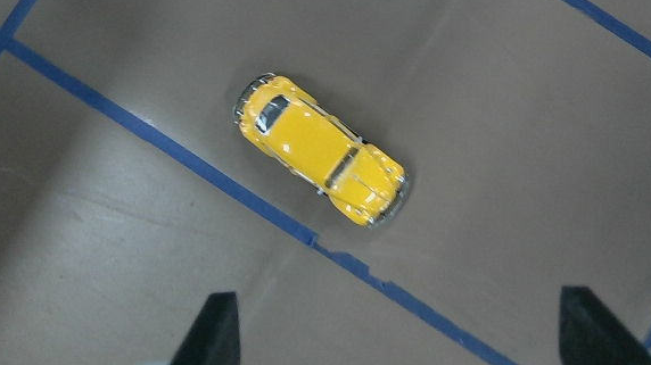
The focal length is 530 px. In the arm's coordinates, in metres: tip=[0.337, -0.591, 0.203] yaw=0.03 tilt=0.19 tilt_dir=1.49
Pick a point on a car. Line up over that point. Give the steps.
Car: pixel (279, 117)
Going straight down, the gripper lands at: (370, 226)
Error right in the image ≈ -0.057 m
Error up in the image ≈ 0.072 m
Image right, in the arm's axes = (cos(yaw), sin(yaw)) = (cos(0.03), sin(0.03)) = (1.000, 0.030)
Image up, in the arm's axes = (-sin(yaw), cos(yaw)) = (-0.030, 1.000)
Move = error right × image right + error up × image up = -0.057 × (1.000, 0.030) + 0.072 × (-0.030, 1.000) = (-0.059, 0.070) m
Goal = tip + move = (0.337, -0.591) + (-0.059, 0.070) = (0.278, -0.521) m
Distance to move = √((-0.059)² + 0.070²) = 0.092 m
Lined up before moving (within 0.02 m)? 0.092 ≥ 0.02, so no
